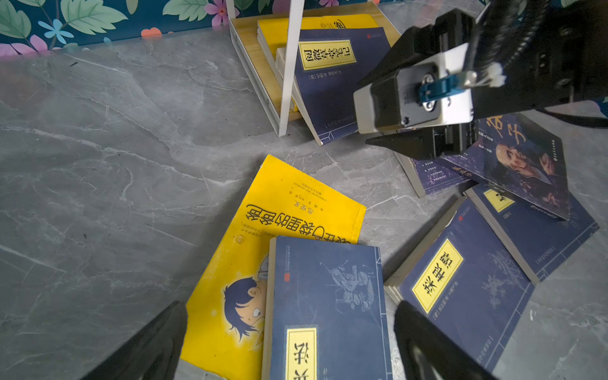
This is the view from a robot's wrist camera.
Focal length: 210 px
Q1. The gripper should line up with the navy book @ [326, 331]; which way should it move sideways?
A1. Right.

Q2. Do the gripper's fingertips sit more than 8 centimetres away from the yellow cover @ [288, 206], measured in a straight line?
A2. Yes.

Q3. The yellow cover @ [288, 206] is the goal: which vertical direction on screen gets the navy book there?
A3. Up.

